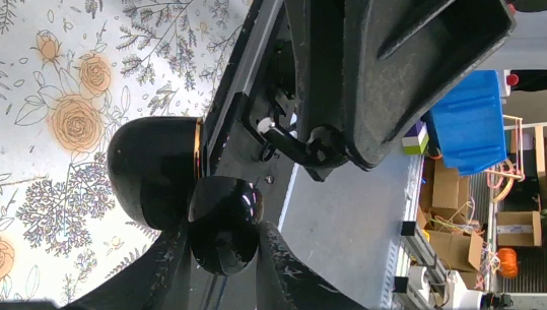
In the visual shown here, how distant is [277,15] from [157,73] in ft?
0.675

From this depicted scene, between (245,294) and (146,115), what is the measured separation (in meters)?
0.207

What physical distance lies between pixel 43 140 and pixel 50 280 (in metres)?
0.093

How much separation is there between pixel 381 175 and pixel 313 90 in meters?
0.647

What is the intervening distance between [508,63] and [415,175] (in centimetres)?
54.4

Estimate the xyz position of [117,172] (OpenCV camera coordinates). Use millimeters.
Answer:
(-46, 5, 124)

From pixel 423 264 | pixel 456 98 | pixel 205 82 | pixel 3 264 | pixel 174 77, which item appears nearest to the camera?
pixel 3 264

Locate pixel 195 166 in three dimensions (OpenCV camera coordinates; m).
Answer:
(-0.022, 0.003, 0.123)

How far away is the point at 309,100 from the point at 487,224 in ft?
13.488

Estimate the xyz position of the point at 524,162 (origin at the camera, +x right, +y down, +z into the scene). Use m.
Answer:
(2.232, 0.070, 4.140)

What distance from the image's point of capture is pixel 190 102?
1.305 ft

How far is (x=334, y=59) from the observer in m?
0.167

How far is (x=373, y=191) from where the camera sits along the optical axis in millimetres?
747

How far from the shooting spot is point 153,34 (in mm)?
367

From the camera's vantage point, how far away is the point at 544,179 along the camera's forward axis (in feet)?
13.081

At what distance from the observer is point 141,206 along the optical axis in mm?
128

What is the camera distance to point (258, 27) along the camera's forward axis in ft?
1.622

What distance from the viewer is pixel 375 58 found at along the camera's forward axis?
14.2 cm

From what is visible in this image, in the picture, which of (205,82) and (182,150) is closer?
(182,150)

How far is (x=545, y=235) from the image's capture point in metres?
3.752

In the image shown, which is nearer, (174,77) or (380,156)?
(380,156)

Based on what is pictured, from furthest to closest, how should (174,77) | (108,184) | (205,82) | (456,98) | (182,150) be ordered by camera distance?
(456,98) > (205,82) > (174,77) > (108,184) > (182,150)

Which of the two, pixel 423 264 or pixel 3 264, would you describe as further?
pixel 423 264
